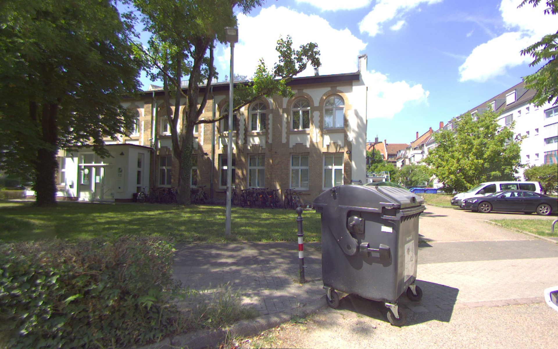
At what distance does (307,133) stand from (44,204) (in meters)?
14.1

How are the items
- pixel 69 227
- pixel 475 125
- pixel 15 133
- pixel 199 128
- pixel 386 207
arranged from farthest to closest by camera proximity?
pixel 475 125 → pixel 199 128 → pixel 15 133 → pixel 69 227 → pixel 386 207

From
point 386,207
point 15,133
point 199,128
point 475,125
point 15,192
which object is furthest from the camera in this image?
point 475,125

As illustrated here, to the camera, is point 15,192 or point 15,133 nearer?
point 15,133

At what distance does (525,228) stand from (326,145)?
1044 cm

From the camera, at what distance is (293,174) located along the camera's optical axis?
1879 centimetres

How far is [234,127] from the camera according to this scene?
19133 mm

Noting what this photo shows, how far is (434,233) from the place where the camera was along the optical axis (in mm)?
8143

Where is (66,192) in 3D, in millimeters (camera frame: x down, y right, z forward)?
(1090, -15323, 20430)

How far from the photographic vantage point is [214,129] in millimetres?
19620

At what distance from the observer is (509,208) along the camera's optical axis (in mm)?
16181

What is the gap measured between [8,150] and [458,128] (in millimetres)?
33086

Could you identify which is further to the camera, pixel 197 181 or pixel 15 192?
pixel 15 192

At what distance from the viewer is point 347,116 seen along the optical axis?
1722 centimetres

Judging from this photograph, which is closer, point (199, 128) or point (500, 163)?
point (199, 128)

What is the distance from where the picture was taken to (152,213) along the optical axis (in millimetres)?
10261

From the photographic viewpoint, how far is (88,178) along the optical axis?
22.1 metres

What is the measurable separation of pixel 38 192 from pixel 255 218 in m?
11.7

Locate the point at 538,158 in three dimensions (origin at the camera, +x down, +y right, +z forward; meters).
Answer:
(-2.15, 31.99, 35.56)

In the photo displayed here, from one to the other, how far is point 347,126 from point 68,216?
46.2 ft

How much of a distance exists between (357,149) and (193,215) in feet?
35.0

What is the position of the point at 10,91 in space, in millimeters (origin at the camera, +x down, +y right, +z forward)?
(-3293, -10893, 11498)

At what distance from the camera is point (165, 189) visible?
18.4 metres
